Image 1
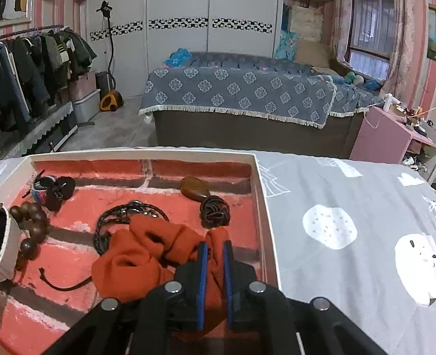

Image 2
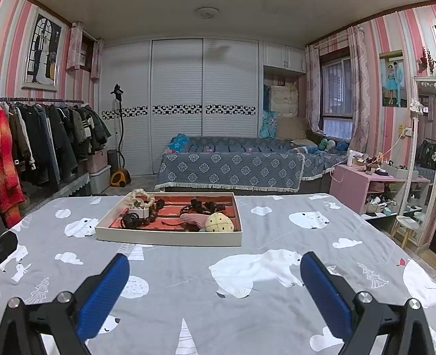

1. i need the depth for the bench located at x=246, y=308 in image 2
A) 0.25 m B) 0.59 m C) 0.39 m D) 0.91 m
A
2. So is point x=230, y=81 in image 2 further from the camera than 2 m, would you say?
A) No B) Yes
B
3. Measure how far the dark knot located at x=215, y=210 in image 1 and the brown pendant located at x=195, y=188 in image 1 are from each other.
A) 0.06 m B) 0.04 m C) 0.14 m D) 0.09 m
B
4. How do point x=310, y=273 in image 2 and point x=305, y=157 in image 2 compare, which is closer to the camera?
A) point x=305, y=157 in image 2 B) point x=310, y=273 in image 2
B
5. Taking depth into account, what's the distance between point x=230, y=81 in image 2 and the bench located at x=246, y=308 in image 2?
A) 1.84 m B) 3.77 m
B
